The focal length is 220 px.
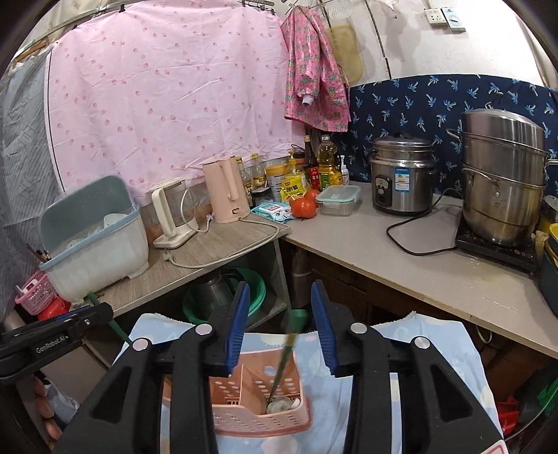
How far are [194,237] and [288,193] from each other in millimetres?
419

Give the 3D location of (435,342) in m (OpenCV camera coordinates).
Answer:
(0.260, 0.180, 0.261)

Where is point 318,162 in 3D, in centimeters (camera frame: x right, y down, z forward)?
(17.2, -32.5, 92.4)

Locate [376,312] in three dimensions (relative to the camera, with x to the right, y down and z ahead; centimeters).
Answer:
(32.8, 26.3, 65.6)

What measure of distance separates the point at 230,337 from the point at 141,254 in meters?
0.63

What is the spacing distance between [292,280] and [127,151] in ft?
2.83

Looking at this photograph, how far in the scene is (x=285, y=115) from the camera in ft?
2.97

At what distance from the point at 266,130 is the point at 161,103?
0.54 meters

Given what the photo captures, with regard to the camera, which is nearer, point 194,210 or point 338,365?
point 338,365

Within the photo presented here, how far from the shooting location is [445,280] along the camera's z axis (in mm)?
369

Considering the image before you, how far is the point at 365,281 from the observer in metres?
0.65

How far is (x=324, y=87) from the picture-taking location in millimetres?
851

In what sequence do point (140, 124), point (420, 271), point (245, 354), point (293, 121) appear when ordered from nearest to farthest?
point (245, 354)
point (420, 271)
point (140, 124)
point (293, 121)

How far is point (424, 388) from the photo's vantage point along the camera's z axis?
0.138ft

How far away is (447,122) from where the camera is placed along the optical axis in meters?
0.57

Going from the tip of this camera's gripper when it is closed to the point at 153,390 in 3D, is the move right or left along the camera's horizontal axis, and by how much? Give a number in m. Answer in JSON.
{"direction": "left", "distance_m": 0.045}

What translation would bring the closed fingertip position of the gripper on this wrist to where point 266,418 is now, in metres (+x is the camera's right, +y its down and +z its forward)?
(-0.016, 0.159, 0.040)

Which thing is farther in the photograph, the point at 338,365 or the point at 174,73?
the point at 174,73

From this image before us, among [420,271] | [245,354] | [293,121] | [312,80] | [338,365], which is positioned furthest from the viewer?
[293,121]

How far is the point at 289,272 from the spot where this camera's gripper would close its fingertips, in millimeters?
809

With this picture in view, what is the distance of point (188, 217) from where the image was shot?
0.76 metres

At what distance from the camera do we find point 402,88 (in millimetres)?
650

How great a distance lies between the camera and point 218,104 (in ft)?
2.63

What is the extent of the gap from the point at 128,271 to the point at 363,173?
1.18 metres

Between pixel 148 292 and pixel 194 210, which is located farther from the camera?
pixel 194 210

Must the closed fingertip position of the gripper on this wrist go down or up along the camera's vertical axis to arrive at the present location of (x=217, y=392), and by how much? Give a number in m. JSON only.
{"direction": "down", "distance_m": 0.179}

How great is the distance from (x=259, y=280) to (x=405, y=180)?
2.137 ft
